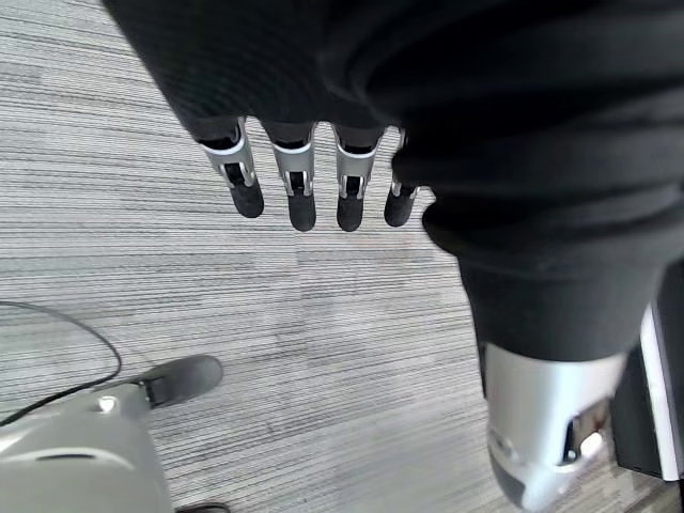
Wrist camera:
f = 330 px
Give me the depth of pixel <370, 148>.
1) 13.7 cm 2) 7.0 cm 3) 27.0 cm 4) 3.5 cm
1)
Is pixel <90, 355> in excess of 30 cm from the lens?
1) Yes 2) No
1)
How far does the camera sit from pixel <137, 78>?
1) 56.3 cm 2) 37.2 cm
1)
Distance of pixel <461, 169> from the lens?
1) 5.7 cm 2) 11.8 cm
1)
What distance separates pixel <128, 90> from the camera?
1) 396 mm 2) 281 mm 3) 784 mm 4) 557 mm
4)
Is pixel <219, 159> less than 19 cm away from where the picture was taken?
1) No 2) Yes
2)
